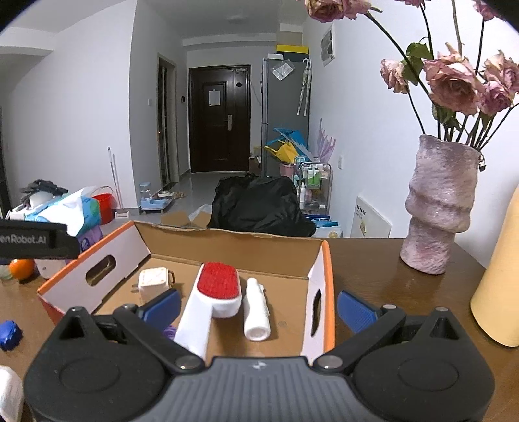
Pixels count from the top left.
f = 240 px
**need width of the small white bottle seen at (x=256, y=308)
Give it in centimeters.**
approximately 2.8 cm

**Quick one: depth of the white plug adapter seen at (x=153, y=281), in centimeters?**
approximately 29.0 cm

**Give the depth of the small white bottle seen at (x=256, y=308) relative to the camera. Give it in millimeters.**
approximately 264 mm

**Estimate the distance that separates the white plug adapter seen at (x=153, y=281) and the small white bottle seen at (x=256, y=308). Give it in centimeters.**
approximately 14.0 cm

